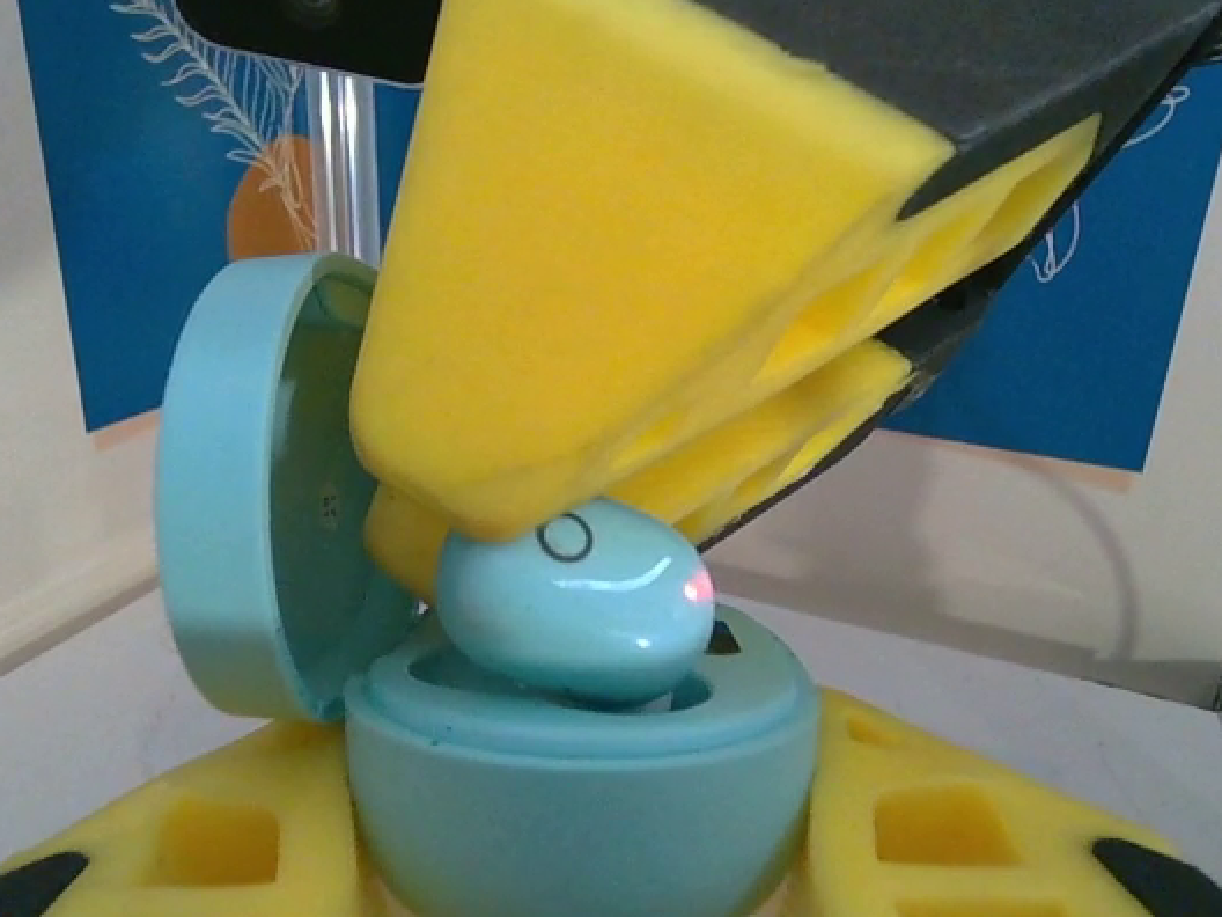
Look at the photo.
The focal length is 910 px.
Considering only the image's vertical axis, to reach the light blue earbud, which way does the light-blue charging case @ [554, 830] need to move?
Answer: Up
With an aperture of 3cm, is the gripper too narrow for the light blue earbud?
Answer: No
